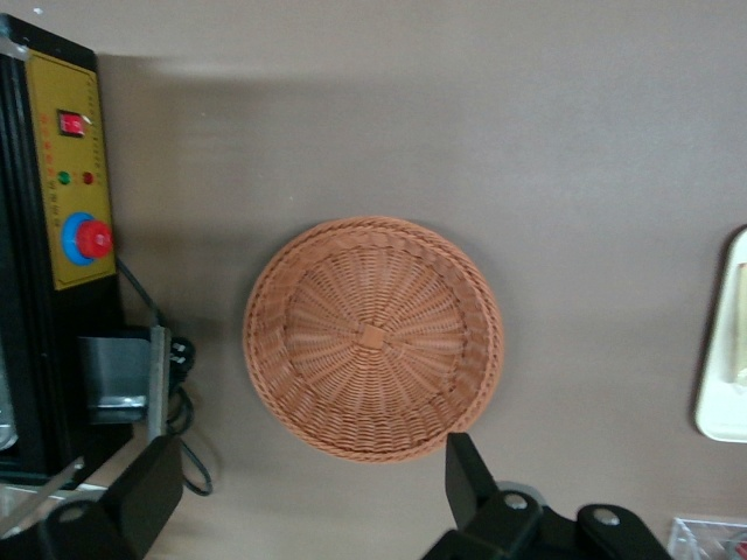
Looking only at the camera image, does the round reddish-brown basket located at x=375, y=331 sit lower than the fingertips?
no
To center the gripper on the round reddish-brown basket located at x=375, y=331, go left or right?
right
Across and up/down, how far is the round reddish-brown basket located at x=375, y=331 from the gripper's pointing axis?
13 mm to the right, 66 mm down
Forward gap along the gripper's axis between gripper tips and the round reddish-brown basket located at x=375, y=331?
approx. 378 mm
